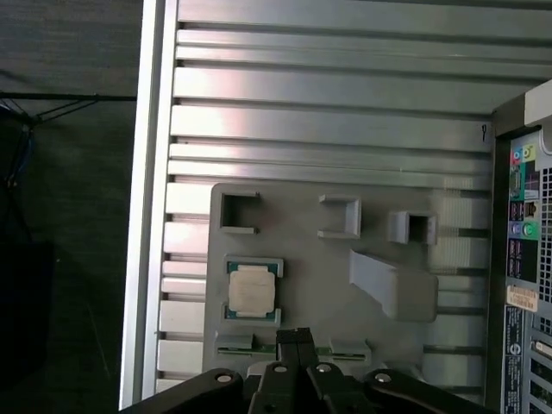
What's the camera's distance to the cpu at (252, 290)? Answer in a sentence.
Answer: The z-distance from the camera to the cpu at (252, 290) is 32.4 cm.
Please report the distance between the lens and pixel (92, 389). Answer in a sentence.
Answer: From the viewpoint of this photo, pixel (92, 389) is 116.0 cm away.
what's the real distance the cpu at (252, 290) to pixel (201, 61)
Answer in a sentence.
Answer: The vector from the cpu at (252, 290) to pixel (201, 61) has a length of 23.8 cm.
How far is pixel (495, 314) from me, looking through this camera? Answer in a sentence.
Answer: Pixel (495, 314) is at a depth of 32.6 cm.
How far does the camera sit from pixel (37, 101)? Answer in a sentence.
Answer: The range from the camera to pixel (37, 101) is 115.9 cm.
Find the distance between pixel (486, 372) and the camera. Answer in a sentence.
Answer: The scene depth at pixel (486, 372) is 32.6 cm.
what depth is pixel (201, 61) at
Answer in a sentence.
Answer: The camera is separated from pixel (201, 61) by 35.4 cm.
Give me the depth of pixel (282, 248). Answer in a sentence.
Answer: Pixel (282, 248) lies at roughly 33.9 cm from the camera.
